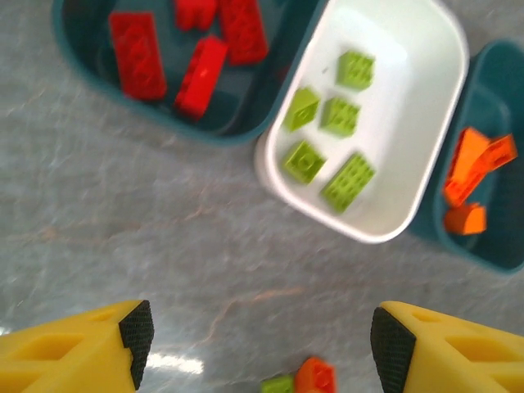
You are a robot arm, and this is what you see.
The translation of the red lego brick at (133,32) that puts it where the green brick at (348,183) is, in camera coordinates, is 19.3 cm right, 11.7 cm down and 8.2 cm forward.
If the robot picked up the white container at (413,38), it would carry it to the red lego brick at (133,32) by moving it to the left in the frame.
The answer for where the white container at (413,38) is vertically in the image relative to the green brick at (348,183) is up.
